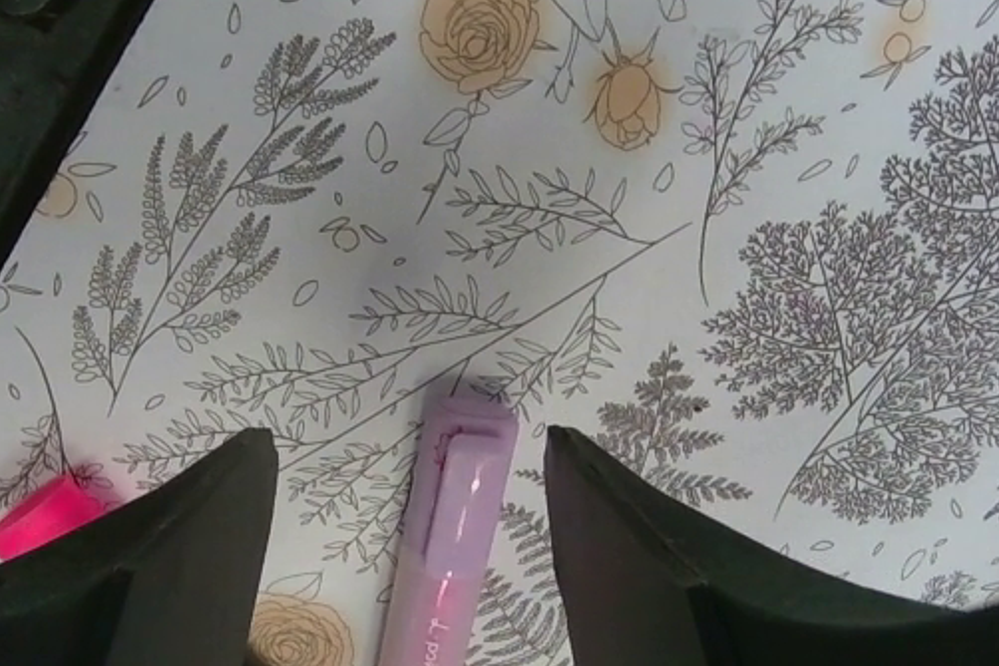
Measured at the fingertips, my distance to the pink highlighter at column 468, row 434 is 0.04 meters.
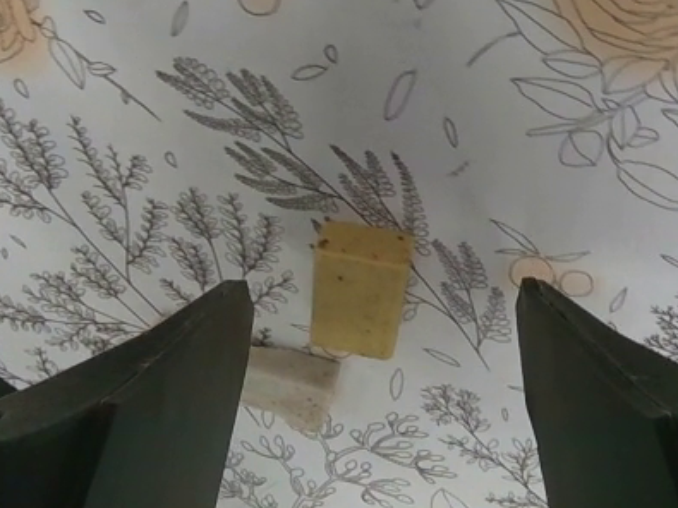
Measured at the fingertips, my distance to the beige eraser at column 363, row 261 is 0.01 meters.
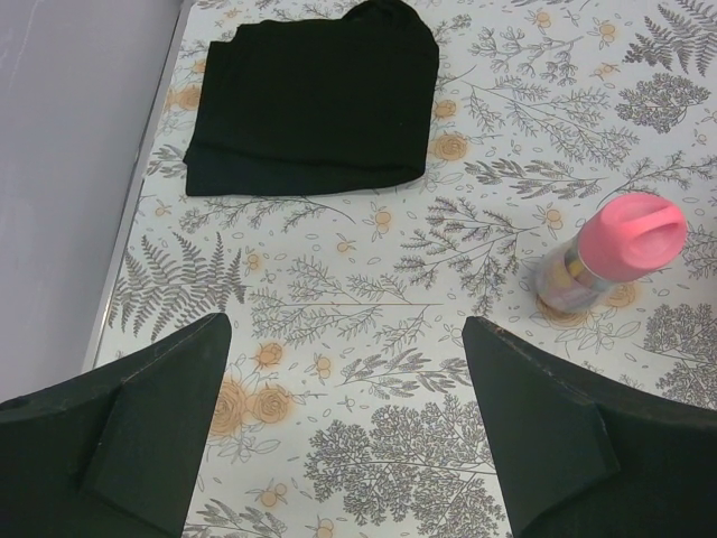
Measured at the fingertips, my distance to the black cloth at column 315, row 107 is 0.30 meters.
